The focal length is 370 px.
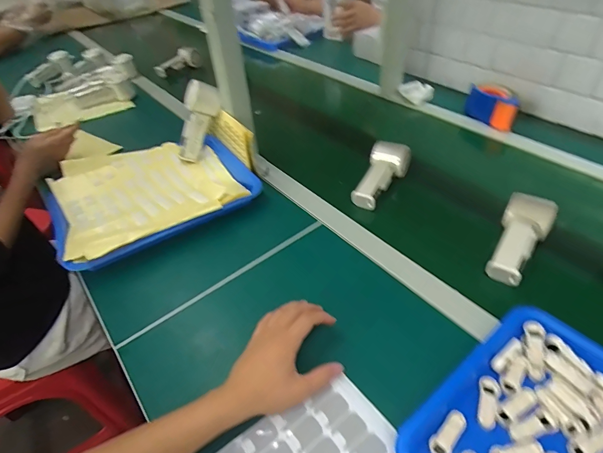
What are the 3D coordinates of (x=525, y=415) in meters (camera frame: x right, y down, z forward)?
(0.227, 0.191, 0.373)

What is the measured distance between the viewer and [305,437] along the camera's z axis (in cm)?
37.6

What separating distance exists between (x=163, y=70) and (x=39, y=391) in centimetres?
93.6

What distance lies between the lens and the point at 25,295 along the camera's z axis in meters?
0.692

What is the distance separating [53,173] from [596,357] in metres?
0.919

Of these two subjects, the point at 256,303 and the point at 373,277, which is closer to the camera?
the point at 256,303

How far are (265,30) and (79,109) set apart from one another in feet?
2.266

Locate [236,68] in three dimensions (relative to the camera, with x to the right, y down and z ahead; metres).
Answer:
(-0.117, -0.285, 0.666)

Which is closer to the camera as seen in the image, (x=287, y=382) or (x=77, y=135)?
(x=287, y=382)

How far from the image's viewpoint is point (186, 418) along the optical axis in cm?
35.7

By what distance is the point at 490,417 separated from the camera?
37.5 cm

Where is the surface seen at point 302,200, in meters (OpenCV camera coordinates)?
(0.002, -0.053, 0.750)

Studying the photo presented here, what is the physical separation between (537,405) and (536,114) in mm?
709

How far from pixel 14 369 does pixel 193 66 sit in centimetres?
94.6

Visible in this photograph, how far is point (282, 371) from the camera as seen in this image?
38.3cm

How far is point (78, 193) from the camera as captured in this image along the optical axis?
0.659 metres

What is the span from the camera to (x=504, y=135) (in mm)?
825

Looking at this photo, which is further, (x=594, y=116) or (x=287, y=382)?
(x=594, y=116)

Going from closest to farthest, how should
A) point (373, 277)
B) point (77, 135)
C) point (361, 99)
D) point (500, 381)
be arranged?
point (500, 381), point (373, 277), point (77, 135), point (361, 99)

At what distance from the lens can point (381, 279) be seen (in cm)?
69.1

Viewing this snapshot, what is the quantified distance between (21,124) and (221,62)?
629 mm

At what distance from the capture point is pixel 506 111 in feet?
2.599

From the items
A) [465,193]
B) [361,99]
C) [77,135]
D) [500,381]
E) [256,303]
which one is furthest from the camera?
[361,99]
